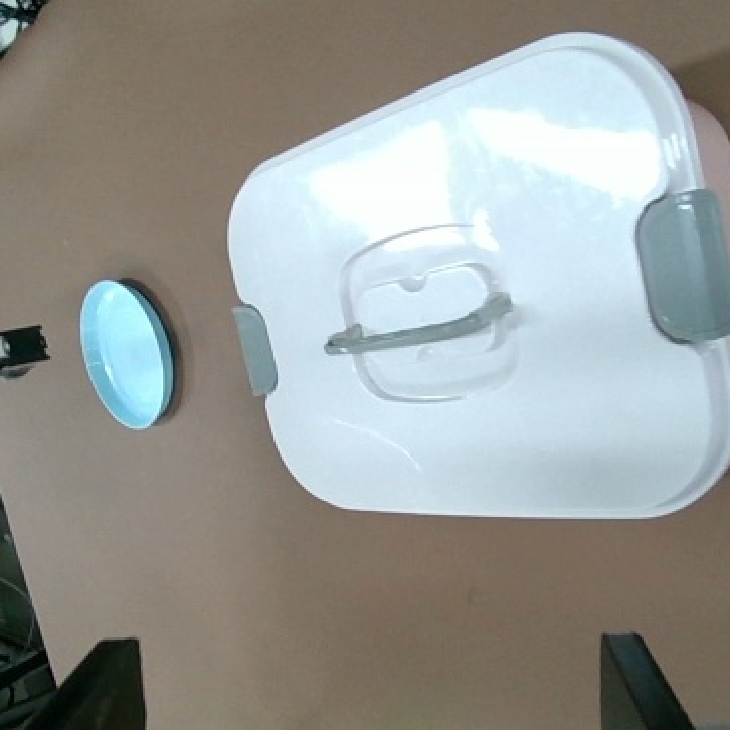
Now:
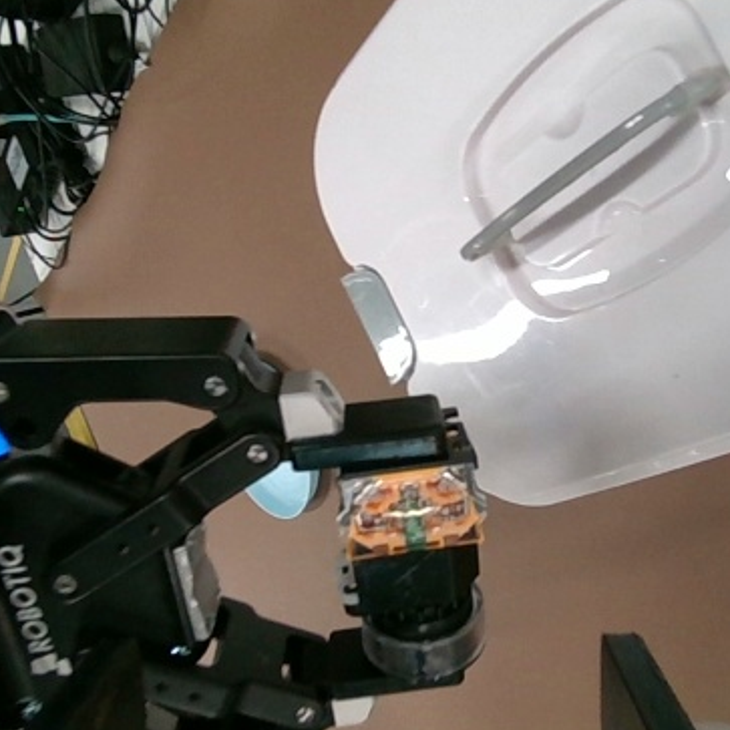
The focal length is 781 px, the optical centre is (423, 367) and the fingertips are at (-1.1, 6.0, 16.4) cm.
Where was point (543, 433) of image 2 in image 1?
[353, 464]
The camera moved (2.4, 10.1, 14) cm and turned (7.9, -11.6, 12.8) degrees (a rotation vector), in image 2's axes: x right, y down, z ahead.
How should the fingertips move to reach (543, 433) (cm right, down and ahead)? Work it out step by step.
Same point in image 1: (353, 464)
Lens distortion: small
With the camera's turn undone = (353, 464) rotated by (-7.9, 11.6, -12.8) degrees = (547, 572)
Shift in y = 572 - 433 = 139 px
Pixels from centre = 572 - 367 = 205 px
Depth = (focal length * move down - pixels from centre * move ahead) / shift = (781 * 10.1 - 205 * 14) / 139 = (7888.1 - 2870) / 139 = 5018.1 / 139 = 36.1 cm
Right of the camera = (x - centre x) * depth / focal length = (543 - 423) * 36.1 / 781 = 5.5 cm
Down from the camera = (y - centre y) * depth / focal length = (433 - 367) * 36.1 / 781 = 3.1 cm
Offset = (right, down, depth) - fingertips = (5.5, 3.1, 36.1) - (-1.1, 6.0, 16.4) = (6.6, -2.9, 19.7) cm
If I closed now, would that point be between the fingertips? no
